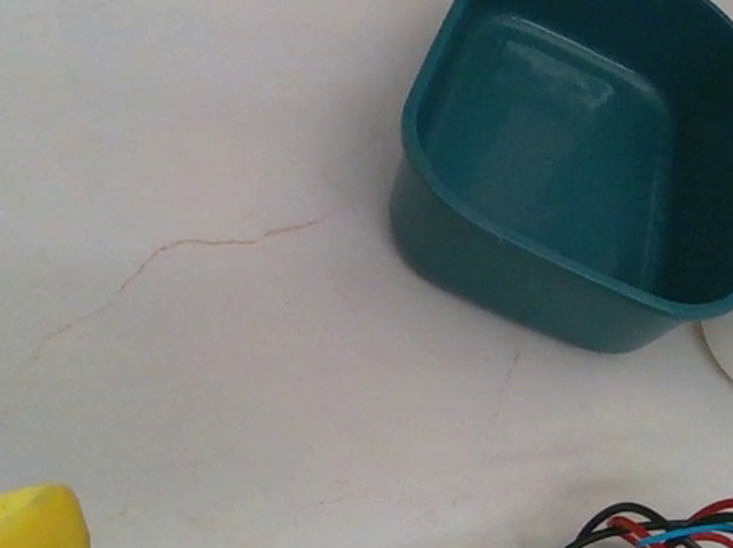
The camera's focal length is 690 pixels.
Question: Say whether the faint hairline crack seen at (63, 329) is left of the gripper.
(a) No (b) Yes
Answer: b

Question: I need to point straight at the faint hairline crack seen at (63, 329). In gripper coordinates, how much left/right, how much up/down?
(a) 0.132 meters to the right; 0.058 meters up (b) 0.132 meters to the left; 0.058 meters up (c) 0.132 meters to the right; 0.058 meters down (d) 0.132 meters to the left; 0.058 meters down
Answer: d

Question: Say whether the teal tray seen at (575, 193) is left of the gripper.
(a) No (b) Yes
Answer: a

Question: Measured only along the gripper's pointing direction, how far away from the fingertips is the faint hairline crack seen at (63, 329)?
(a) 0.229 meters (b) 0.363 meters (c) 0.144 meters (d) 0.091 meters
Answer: c

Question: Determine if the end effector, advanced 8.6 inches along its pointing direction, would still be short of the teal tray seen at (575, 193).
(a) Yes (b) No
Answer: a

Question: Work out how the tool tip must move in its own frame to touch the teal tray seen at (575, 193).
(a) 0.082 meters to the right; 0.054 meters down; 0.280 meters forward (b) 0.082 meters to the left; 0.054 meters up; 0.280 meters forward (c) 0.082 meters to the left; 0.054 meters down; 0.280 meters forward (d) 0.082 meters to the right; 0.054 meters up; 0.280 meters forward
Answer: a

